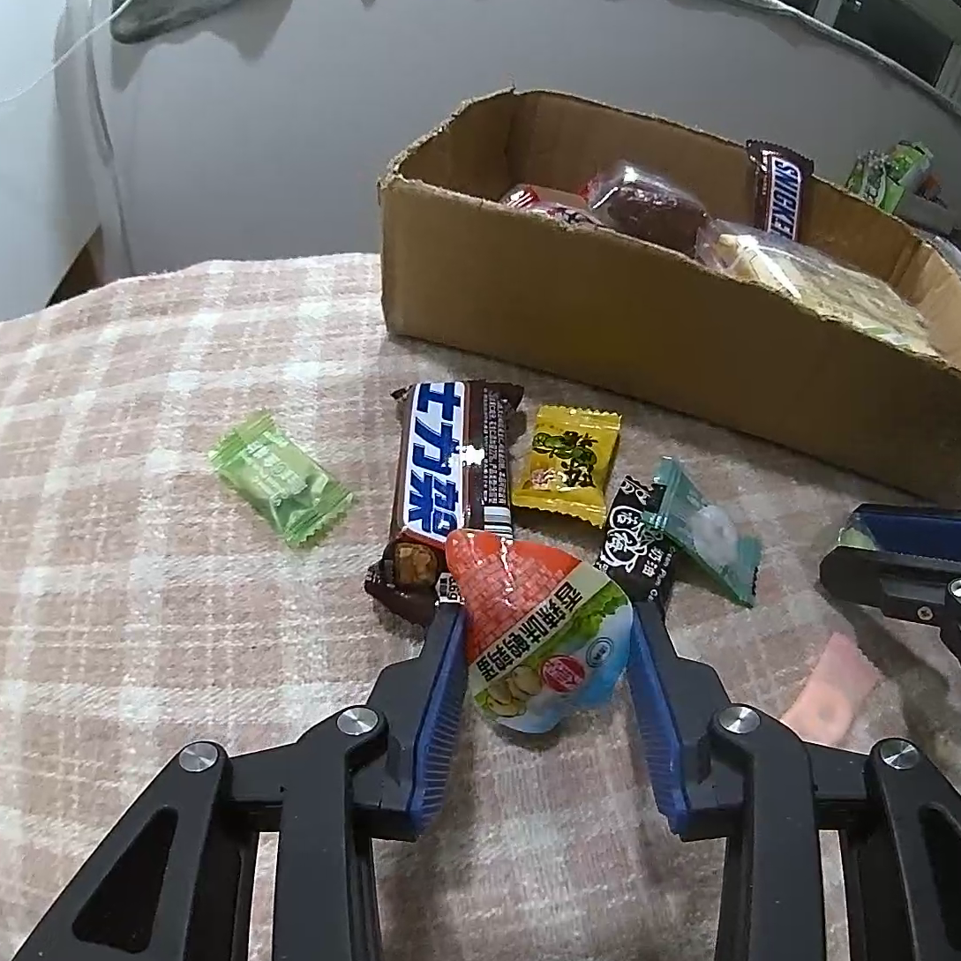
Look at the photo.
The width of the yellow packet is 1 in.
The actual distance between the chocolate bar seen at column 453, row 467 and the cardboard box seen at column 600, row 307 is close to 3 in.
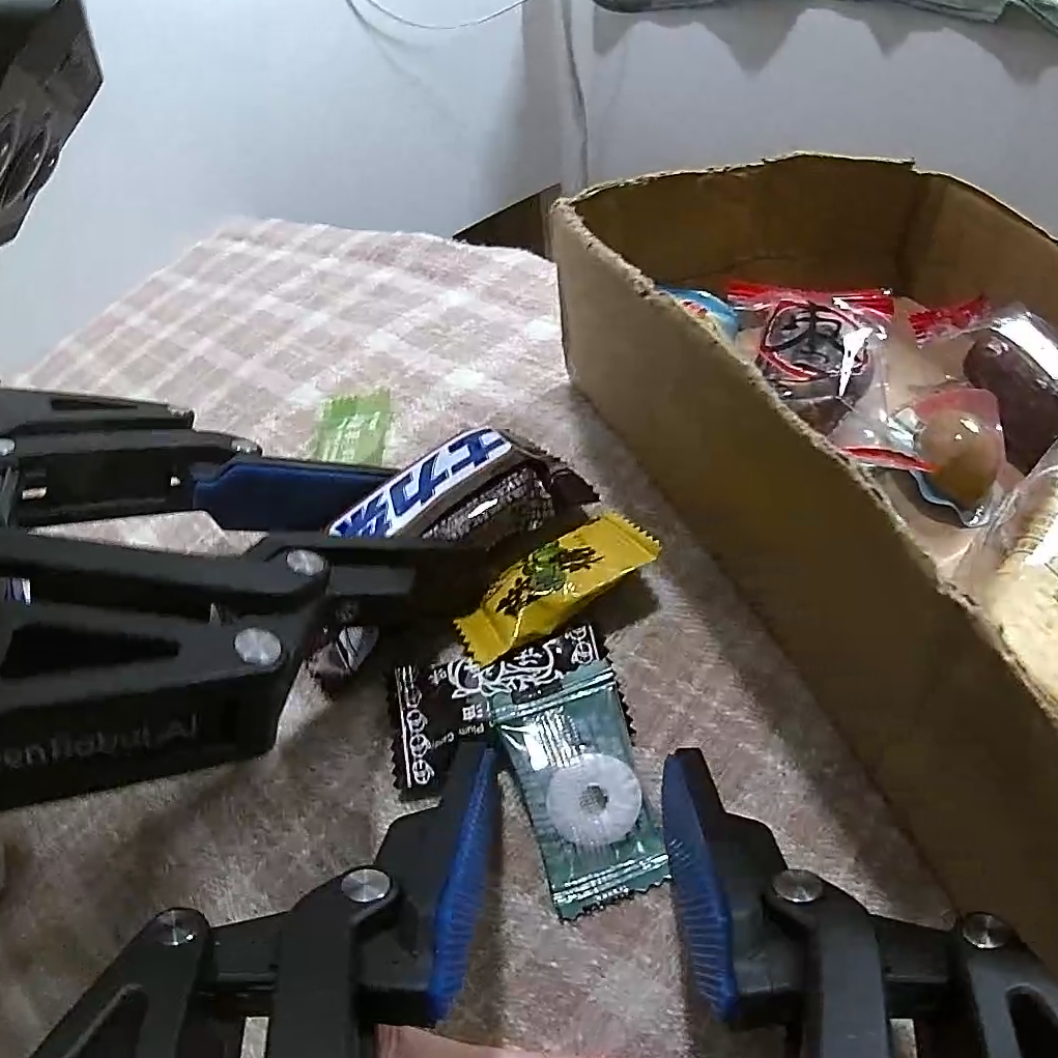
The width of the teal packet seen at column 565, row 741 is 1 in.
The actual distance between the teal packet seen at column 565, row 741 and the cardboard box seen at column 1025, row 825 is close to 3 in.
